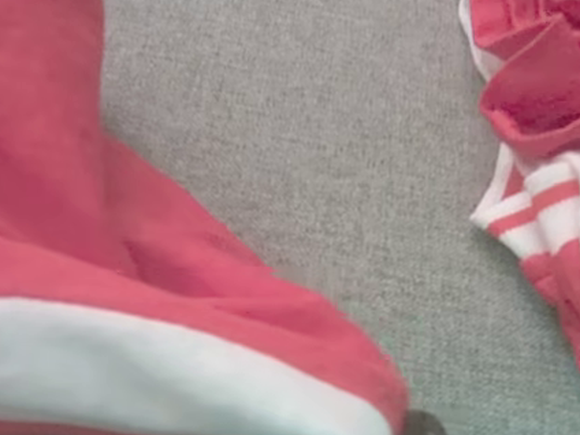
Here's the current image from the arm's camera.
the spot at pixel (99, 241) depth (from camera) = 10.5 cm
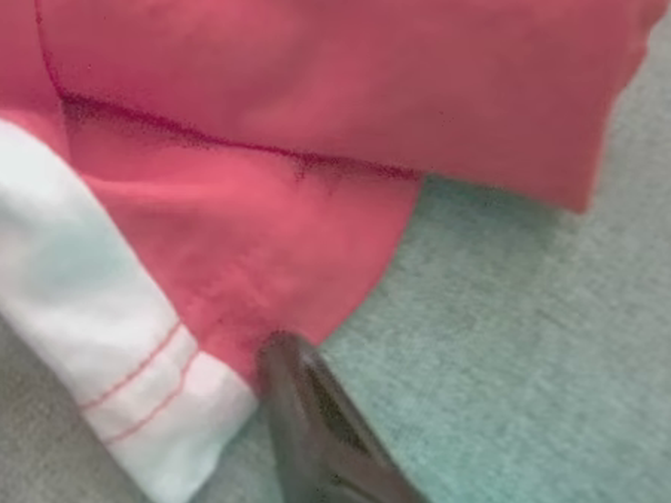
the spot at pixel (536, 283) depth (from camera) = 13.4 cm
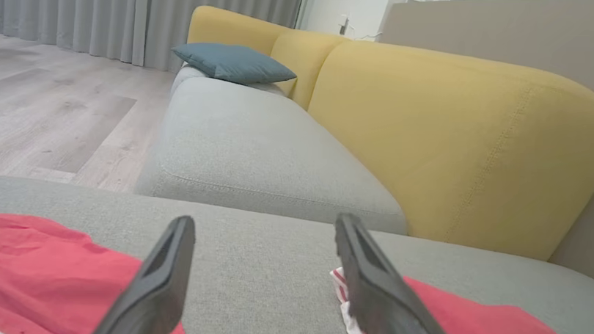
the spot at pixel (445, 22) depth (from camera) = 144.4 cm
